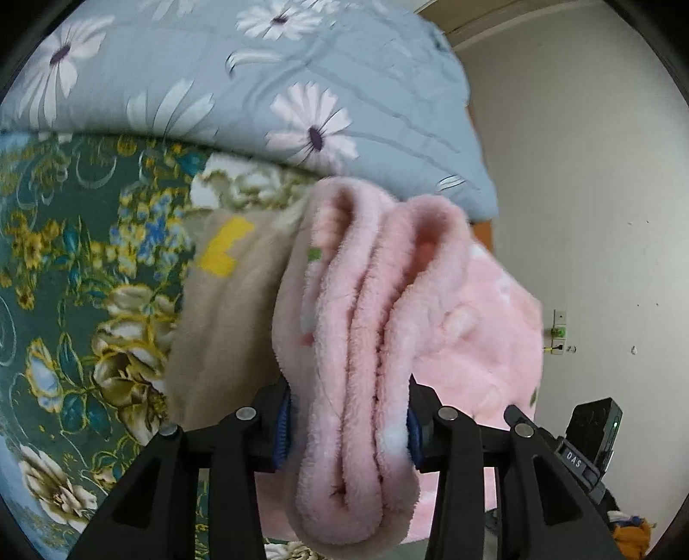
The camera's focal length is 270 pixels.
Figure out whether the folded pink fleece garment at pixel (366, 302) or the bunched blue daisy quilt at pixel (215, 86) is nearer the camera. folded pink fleece garment
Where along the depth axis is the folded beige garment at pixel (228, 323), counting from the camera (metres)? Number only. 0.129
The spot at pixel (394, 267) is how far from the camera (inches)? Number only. 3.8
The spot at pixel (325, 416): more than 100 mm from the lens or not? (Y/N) N
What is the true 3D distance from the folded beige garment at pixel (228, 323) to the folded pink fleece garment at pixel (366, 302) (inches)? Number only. 3.1
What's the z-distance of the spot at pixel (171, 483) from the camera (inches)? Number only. 1.7
